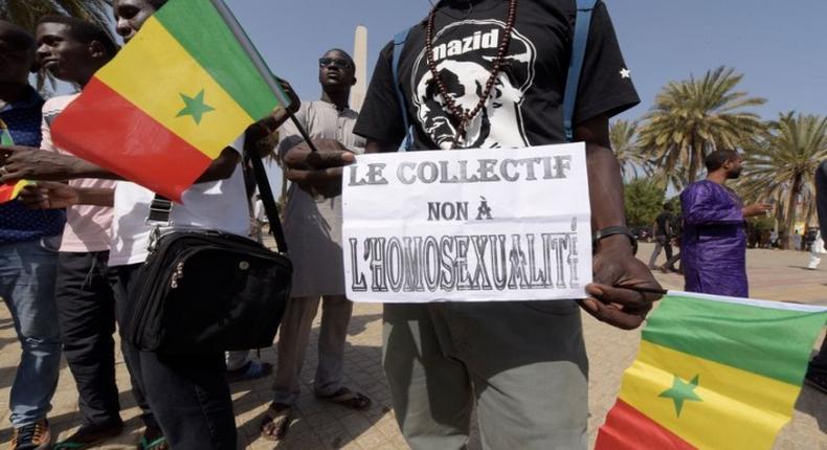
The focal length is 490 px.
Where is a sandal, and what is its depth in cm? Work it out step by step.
Location: (348, 399)
Edge pixels: (316, 395), (370, 403)
Size in the image = √((370 − 316)² + (403 − 395)²) = 55 px
Real size ≈ 25.2 cm
Distance = focal length × real size ÷ size in the image = 490 × 25.2 ÷ 55 = 224.5 cm
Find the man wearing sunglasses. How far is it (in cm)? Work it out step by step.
Location: (317, 256)
Edge pixels: (280, 439), (333, 49)
Size in the image = √((333 − 280)² + (439 − 49)²) = 394 px
Real size ≈ 169.0 cm
Distance = focal length × real size ÷ size in the image = 490 × 169.0 ÷ 394 = 210.2 cm
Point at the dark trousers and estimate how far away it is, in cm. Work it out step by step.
Location: (89, 333)
Edge pixels: (79, 253), (99, 423)
Size in the image = √((99 − 79)² + (423 − 253)²) = 171 px
Real size ≈ 65.4 cm
Distance = focal length × real size ÷ size in the image = 490 × 65.4 ÷ 171 = 187.4 cm
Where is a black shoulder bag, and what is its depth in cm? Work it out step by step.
Location: (209, 287)
Edge pixels: (128, 339), (283, 239)
Size in the image = √((283 − 128)² + (339 − 239)²) = 184 px
Real size ≈ 46.8 cm
Distance = focal length × real size ÷ size in the image = 490 × 46.8 ÷ 184 = 124.6 cm
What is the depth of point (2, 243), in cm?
184.2
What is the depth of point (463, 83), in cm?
111.1
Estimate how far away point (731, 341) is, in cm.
94.6
